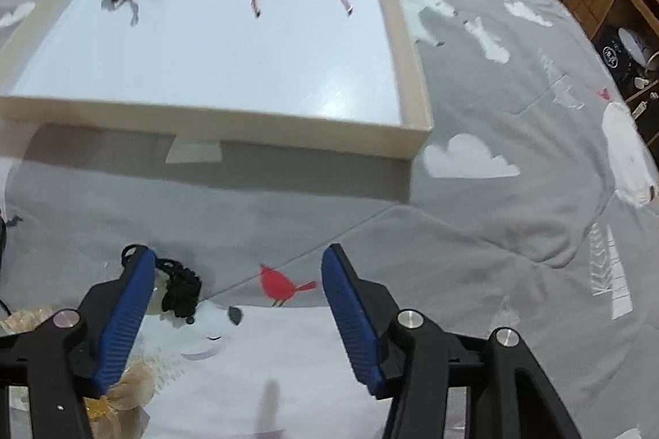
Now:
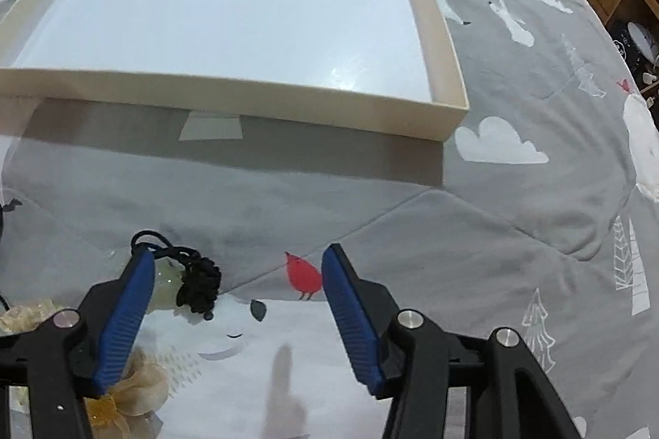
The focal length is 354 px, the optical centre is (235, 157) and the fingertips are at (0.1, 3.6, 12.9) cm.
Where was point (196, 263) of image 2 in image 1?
[179, 273]
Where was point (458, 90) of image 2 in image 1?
[423, 112]
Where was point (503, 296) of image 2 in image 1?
[473, 303]
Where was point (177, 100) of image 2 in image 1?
[164, 126]
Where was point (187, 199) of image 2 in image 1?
[172, 216]
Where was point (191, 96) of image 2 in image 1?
[176, 123]
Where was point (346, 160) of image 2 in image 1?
[318, 180]
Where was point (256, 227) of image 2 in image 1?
[235, 241]
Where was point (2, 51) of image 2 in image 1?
[2, 77]
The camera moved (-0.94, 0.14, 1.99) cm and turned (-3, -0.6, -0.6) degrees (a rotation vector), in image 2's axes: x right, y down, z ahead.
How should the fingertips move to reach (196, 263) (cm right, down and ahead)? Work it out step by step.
Match in image 1: (179, 273)
Lens distortion: too large to triangulate
Depth ≈ 15.6 cm
Right of the camera ≈ -1.8 cm
Down from the camera ≈ 4.8 cm
From the fingertips = (right, down, depth) - fingertips = (-1.8, 4.8, 15.6) - (0.1, 3.6, 12.9) = (-1.9, 1.2, 2.7) cm
If I closed now, would that point be between the fingertips? no
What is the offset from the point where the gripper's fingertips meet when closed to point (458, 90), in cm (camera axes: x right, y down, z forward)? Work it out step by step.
Match in image 1: (423, 112)
Lens distortion: too large to triangulate
Depth ≈ 16.7 cm
Right of the camera ≈ 12.5 cm
Down from the camera ≈ -3.8 cm
From the fingertips = (right, down, depth) - fingertips = (12.5, -3.8, 16.7) - (0.1, 3.6, 12.9) = (12.4, -7.4, 3.8) cm
If I closed now, would that point be between the fingertips? no
